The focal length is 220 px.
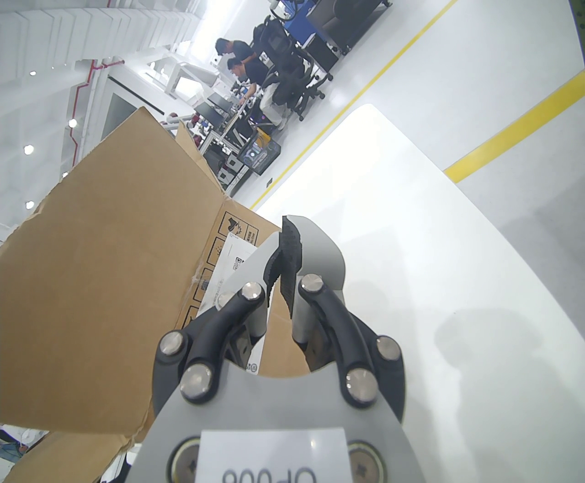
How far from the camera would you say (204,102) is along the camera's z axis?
2689 millimetres

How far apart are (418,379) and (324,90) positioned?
293.4cm

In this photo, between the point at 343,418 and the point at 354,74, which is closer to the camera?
the point at 343,418

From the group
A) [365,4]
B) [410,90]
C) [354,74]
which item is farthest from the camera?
[365,4]

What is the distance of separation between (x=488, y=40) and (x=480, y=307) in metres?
1.649

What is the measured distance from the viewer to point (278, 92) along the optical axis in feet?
8.602

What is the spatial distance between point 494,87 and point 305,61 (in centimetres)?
239.5

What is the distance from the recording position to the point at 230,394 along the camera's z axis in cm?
6.0

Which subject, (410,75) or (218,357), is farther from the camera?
(410,75)

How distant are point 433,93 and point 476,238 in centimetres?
143.0

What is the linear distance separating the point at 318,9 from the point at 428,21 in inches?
61.32

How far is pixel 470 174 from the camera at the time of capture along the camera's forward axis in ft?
2.663

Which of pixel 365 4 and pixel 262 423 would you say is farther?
pixel 365 4

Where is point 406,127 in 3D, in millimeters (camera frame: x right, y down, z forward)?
(713, -625, 1202)

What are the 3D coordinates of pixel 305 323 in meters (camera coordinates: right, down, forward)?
(0.010, 0.035, 0.089)

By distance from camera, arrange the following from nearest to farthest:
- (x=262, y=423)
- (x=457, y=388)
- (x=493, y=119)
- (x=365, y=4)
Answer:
(x=262, y=423)
(x=457, y=388)
(x=493, y=119)
(x=365, y=4)

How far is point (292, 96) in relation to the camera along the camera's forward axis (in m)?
2.687

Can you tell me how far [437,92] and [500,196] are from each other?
0.789m

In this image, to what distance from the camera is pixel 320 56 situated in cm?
270.5

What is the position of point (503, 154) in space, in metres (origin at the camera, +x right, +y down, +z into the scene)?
(0.828, -0.308, 0.740)

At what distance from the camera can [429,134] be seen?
1.050 meters

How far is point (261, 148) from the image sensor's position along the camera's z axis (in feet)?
8.838

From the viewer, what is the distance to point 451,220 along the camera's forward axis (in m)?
0.211
